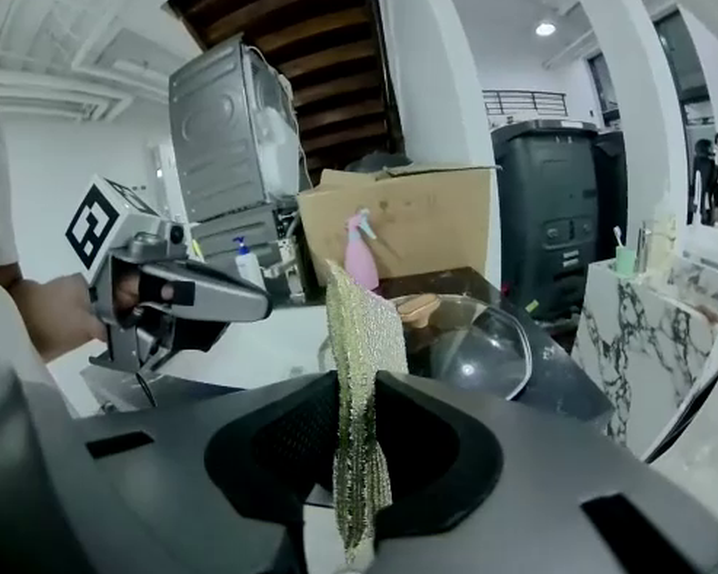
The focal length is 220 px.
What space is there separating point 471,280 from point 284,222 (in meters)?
0.79

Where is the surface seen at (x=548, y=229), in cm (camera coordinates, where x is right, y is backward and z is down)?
(83.5, -76.3, -23.3)

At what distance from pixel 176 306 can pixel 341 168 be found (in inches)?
98.97

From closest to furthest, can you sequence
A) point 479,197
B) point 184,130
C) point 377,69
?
point 479,197 < point 184,130 < point 377,69

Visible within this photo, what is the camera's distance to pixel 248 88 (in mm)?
661

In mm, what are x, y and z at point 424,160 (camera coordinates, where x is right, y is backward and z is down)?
(458, -1340, -870)

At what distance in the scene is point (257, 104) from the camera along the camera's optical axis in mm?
714

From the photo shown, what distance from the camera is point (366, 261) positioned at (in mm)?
555

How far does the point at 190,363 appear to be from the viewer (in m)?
0.43

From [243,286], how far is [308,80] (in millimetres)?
2129

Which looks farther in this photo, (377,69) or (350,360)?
(377,69)

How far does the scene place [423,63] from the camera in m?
0.76

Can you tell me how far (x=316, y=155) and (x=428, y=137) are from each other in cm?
156.3

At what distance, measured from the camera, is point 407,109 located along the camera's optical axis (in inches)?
60.00

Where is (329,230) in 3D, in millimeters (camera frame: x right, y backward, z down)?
(-81, -585, -153)

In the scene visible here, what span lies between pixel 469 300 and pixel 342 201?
15.07 inches

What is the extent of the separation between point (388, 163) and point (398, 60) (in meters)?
1.06

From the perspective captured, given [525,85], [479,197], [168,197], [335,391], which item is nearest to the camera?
[335,391]

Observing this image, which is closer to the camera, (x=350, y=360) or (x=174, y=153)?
(x=350, y=360)

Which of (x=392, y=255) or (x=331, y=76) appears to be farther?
(x=331, y=76)

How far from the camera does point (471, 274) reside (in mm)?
538

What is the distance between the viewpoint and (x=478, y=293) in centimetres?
44.1

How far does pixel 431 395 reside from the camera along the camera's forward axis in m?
0.08
